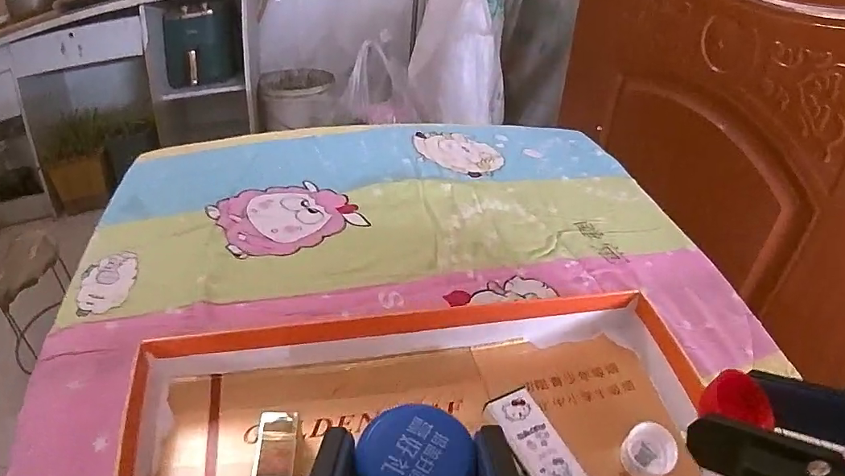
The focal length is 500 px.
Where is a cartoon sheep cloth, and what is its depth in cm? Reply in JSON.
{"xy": [341, 217], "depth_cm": 38.9}
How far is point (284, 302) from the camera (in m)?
0.314
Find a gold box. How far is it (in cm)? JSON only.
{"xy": [274, 460], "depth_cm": 21.3}
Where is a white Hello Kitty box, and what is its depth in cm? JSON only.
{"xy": [550, 460], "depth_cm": 21.9}
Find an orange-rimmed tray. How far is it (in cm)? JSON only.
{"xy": [389, 325], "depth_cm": 26.6}
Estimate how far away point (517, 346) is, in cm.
29.1
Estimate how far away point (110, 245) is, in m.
0.351
